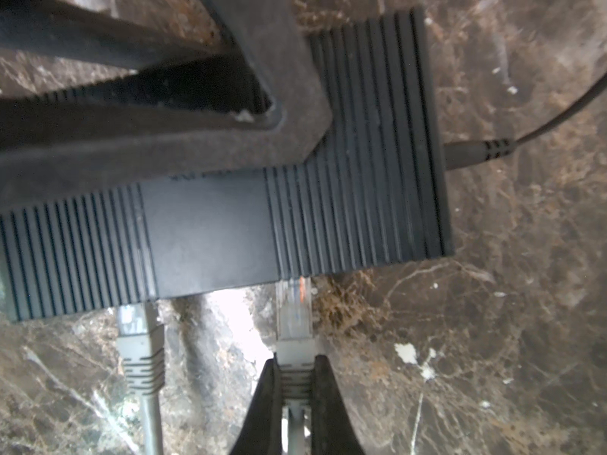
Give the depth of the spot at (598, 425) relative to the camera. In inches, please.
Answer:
Roughly 4.4 inches.
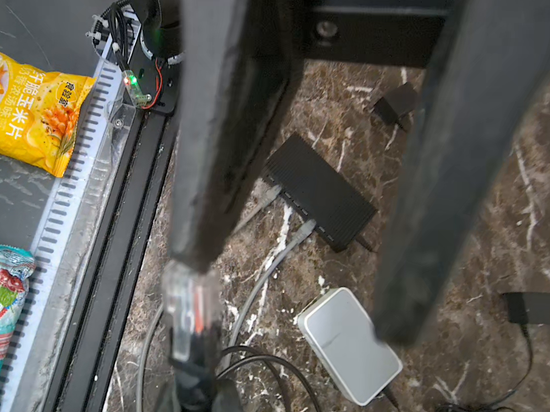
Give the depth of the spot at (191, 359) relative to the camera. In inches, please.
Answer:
Roughly 3.1 inches.
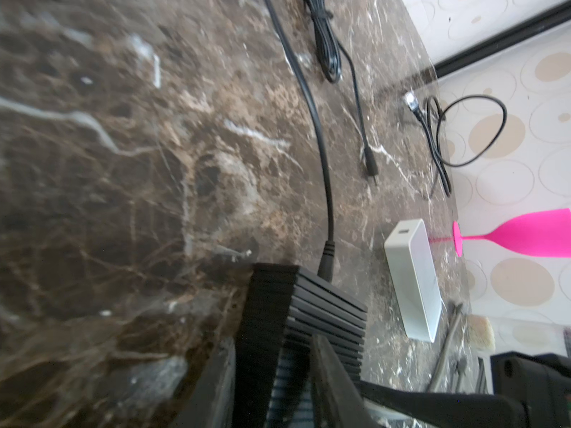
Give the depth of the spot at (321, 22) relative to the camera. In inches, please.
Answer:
Roughly 6.9 inches.
